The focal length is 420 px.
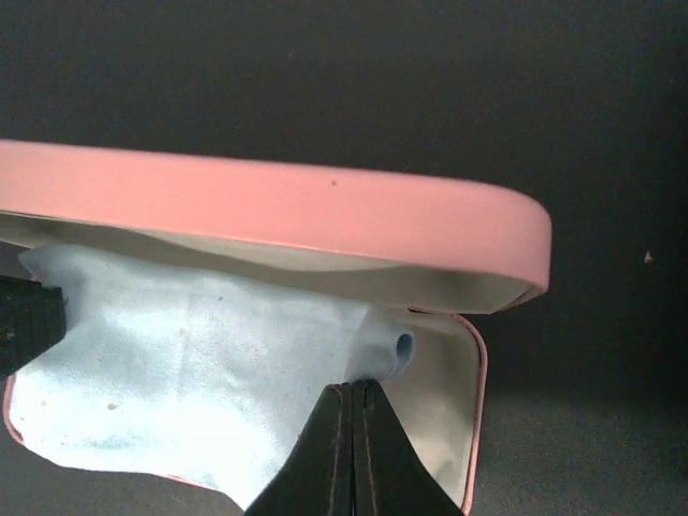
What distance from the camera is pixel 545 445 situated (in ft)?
0.43

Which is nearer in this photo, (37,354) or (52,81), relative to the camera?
(37,354)

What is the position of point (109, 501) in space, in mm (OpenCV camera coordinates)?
(-86, 91, 156)

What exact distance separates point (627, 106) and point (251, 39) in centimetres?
13.9

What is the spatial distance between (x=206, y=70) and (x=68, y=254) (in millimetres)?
93

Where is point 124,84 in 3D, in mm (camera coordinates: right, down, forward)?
(-91, -74, 176)

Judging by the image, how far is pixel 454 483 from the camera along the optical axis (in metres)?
0.12

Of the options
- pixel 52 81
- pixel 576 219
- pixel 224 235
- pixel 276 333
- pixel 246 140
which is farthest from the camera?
pixel 52 81

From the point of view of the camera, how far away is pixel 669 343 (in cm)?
12.7

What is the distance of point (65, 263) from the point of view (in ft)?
0.39

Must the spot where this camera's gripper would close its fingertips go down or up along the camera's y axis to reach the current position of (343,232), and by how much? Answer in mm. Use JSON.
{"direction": "up", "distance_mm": 37}

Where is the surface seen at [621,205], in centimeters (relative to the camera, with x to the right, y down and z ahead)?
(9.1, -1.7, 13.4)

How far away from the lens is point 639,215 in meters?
0.13

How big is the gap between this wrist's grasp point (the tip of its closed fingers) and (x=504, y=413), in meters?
0.07

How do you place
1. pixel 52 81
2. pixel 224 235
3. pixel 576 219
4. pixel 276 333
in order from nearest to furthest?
pixel 224 235 → pixel 276 333 → pixel 576 219 → pixel 52 81

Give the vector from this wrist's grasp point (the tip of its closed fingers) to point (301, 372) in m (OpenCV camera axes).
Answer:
(-0.013, -0.004, 0.014)

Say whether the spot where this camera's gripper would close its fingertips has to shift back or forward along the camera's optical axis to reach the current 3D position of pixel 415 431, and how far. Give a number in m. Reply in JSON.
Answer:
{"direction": "forward", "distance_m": 0.032}

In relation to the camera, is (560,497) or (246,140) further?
(246,140)

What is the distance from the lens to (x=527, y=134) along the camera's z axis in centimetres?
14.2

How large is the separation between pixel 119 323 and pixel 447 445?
103 millimetres

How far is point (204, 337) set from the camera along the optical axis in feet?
0.37

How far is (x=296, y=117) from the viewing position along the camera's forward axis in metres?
0.16

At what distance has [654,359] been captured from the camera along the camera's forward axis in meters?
0.13

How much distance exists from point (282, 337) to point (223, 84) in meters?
0.11

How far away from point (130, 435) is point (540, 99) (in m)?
0.17

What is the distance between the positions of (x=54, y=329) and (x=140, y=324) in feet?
0.09

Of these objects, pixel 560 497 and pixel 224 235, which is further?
pixel 560 497
